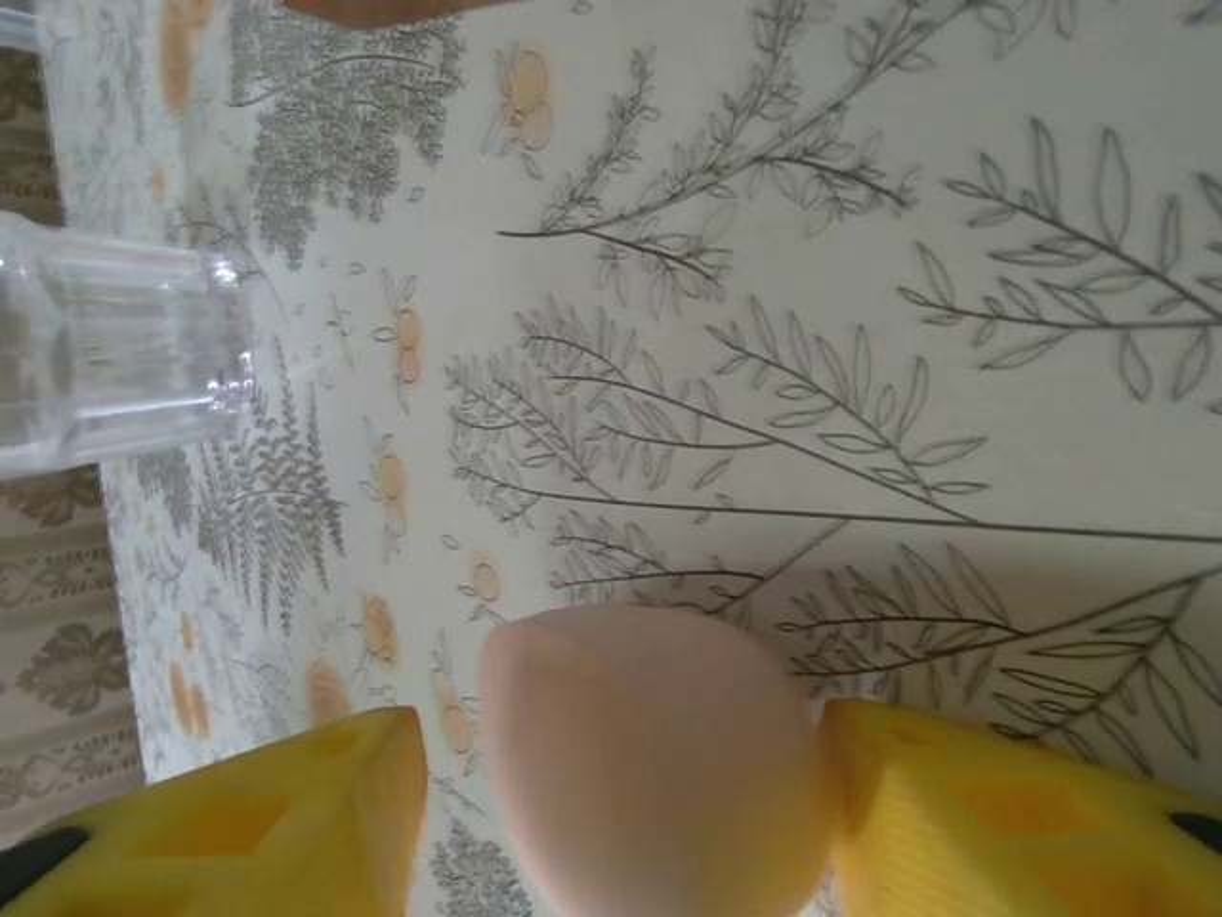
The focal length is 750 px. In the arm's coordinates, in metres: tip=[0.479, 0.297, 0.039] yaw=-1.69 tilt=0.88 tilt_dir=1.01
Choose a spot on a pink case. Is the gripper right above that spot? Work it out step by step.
Pink case: pixel (650, 767)
Going straight down, the gripper lands at: (626, 742)
Error right in the image ≈ 0.004 m
Error up in the image ≈ -0.002 m
Image right, in the arm's axes = (cos(yaw), sin(yaw)) = (cos(-1.69), sin(-1.69)) = (-0.119, -0.993)
Image up, in the arm's axes = (-sin(yaw), cos(yaw)) = (0.993, -0.119)
Move = error right × image right + error up × image up = 0.004 × (-0.119, -0.993) + (-0.002) × (0.993, -0.119) = (-0.002, -0.004) m
New position = tip + move = (0.479, 0.297) + (-0.002, -0.004) = (0.477, 0.293) m
Length of the move = √((-0.002)² + (-0.004)²) = 0.004 m
Lined up (within 0.02 m)? 0.004 < 0.02, so yes
